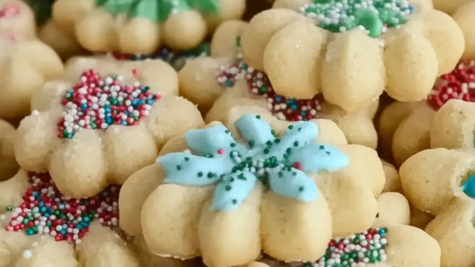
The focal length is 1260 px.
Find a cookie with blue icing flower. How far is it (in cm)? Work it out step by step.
Position in the image: (254, 191)
Edge pixels: (123, 206), (382, 176)
Size in the image = √((382 − 123)² + (206 − 176)²) = 261 px
Actual size ≈ 4.0 cm
Distance = focal length × actual size / size in the image = 1260 × 4.0 / 261 = 19.3 cm
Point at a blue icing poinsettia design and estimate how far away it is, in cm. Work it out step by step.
Position in the image: (252, 162)
Edge pixels: (159, 163), (348, 158)
Size in the image = √((348 − 159)² + (163 − 158)²) = 189 px
Actual size ≈ 2.9 cm
Distance = focal length × actual size / size in the image = 1260 × 2.9 / 189 = 19.3 cm
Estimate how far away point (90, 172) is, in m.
0.204
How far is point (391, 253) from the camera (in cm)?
20.0
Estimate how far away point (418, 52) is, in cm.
20.9
